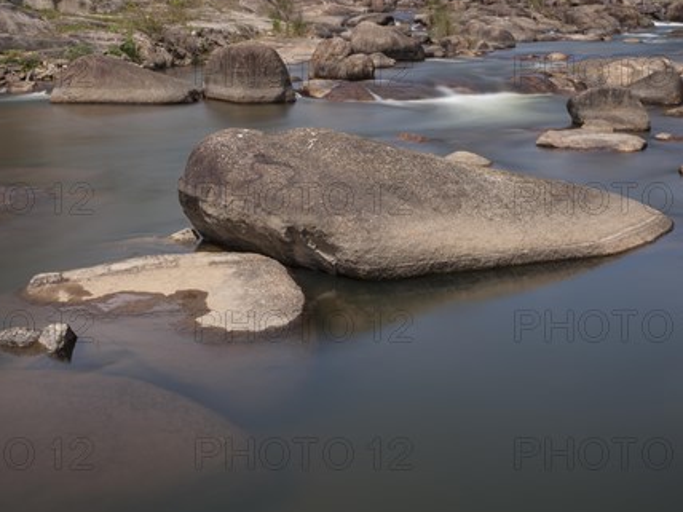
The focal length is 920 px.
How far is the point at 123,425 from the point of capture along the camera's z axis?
24.3 ft

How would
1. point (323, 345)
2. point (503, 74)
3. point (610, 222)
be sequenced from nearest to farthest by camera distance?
point (323, 345) < point (610, 222) < point (503, 74)

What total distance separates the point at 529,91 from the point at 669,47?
18.8 meters

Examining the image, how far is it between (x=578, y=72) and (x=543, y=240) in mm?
19673

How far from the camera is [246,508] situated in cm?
663

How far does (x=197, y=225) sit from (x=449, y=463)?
18.5 ft

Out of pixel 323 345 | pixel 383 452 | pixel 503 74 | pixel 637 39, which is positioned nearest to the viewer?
pixel 383 452

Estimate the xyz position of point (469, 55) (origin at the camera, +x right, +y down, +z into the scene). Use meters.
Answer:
(5.61, -8.77, 40.10)

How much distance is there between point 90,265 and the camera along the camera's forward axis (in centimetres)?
1176

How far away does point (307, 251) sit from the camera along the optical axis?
1061cm

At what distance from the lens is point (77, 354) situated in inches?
340

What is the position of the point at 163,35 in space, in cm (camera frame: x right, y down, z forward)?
(-736, -911, 3814)

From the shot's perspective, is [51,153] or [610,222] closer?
[610,222]

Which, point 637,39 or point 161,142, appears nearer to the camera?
point 161,142

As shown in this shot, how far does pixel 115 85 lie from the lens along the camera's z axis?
25890 mm

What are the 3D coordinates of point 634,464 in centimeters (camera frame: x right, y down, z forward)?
(231, 165, 728)

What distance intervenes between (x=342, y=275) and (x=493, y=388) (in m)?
2.79

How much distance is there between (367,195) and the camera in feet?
35.1

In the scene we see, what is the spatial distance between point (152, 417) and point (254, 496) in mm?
1240

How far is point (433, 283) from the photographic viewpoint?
35.1 feet

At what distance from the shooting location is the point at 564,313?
1006 cm

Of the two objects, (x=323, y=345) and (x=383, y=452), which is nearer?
(x=383, y=452)

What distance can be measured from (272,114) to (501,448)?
18400mm
